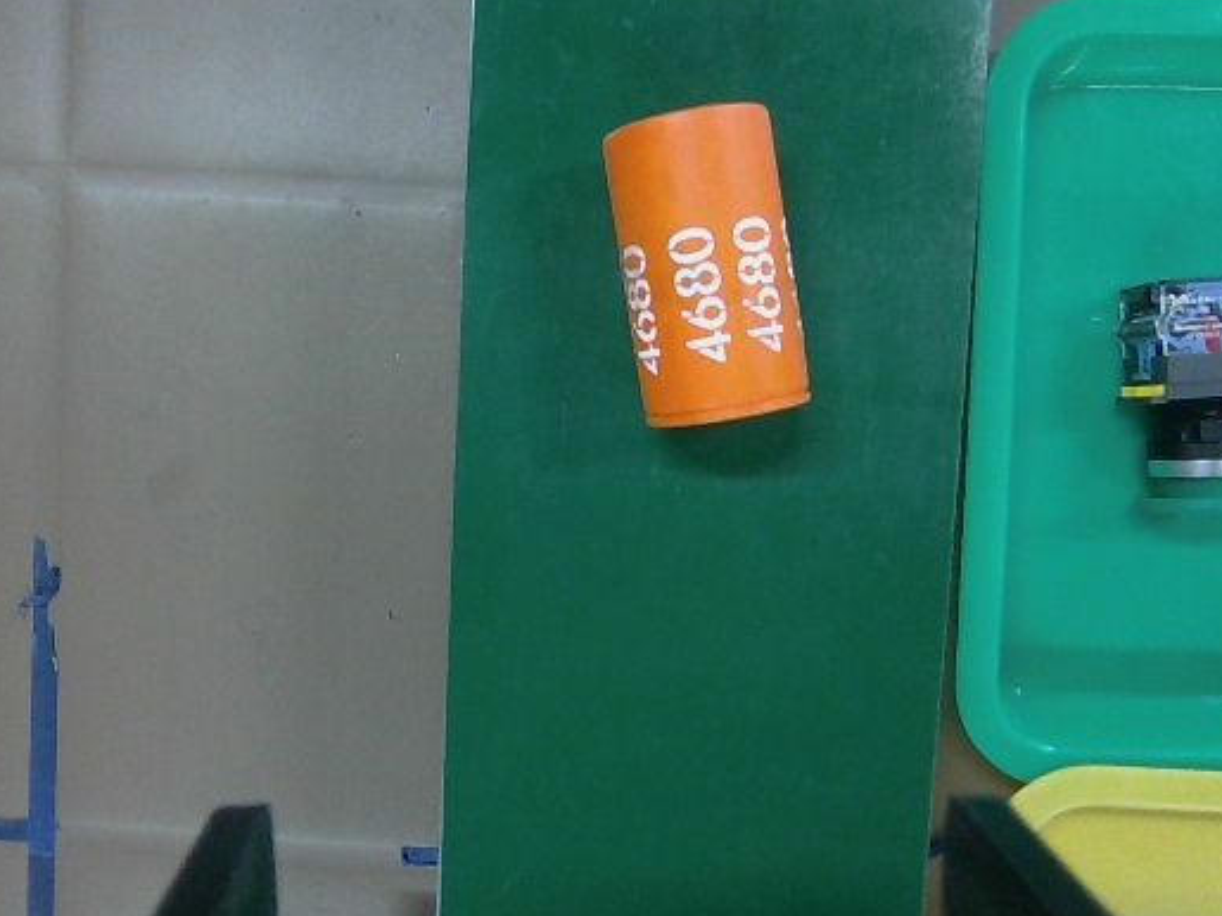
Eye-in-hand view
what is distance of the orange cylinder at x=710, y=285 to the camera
roughly 29.1 cm
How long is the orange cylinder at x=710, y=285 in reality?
roughly 8.3 cm
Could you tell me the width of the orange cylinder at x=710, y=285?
roughly 4.6 cm
